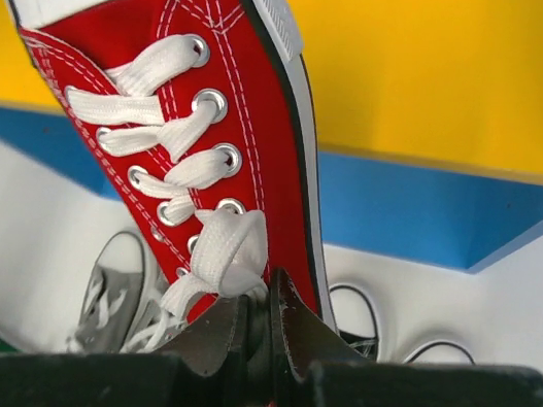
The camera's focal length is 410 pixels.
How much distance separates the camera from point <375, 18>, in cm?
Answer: 25.8 centimetres.
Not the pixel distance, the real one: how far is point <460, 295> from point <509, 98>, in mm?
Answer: 286 millimetres.
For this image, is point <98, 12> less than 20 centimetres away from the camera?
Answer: Yep.
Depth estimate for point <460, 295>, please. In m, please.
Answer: 0.446 metres.
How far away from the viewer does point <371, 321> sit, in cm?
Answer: 42.3 centimetres.
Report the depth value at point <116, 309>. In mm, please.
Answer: 464 millimetres.
